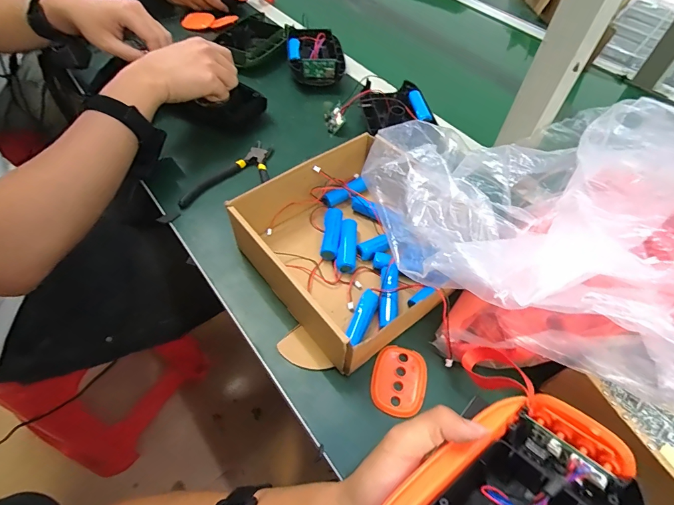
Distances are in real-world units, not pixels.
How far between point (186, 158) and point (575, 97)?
2.576 feet

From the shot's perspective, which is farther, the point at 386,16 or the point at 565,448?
the point at 386,16

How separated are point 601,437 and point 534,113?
0.360 meters

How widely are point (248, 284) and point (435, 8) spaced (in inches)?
41.65

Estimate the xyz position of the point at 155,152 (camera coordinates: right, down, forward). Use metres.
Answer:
(-0.240, -0.133, 0.499)

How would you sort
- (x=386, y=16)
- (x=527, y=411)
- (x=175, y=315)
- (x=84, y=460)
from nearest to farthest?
1. (x=527, y=411)
2. (x=175, y=315)
3. (x=84, y=460)
4. (x=386, y=16)

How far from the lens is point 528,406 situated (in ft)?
0.879

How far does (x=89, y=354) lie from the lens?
1.984 feet

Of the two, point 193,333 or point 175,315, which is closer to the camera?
point 175,315

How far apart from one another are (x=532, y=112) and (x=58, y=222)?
21.32 inches

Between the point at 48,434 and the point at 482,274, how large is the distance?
101.6 cm

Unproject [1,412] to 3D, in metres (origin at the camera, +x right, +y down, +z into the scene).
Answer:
(-0.842, 0.403, 0.947)

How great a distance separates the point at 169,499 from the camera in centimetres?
31.0

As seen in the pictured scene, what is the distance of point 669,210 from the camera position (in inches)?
12.38

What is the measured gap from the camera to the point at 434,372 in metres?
0.367

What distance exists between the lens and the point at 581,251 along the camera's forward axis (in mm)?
276

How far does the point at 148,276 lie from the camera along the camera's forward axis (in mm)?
591

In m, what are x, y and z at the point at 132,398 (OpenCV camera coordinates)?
(-0.556, 0.397, 1.025)

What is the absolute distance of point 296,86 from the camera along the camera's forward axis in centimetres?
67.8

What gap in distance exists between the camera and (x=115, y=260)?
544 mm

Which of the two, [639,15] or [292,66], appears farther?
[639,15]

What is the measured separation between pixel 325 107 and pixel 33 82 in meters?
0.989

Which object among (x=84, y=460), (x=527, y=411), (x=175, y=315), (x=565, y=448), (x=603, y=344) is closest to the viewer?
(x=565, y=448)
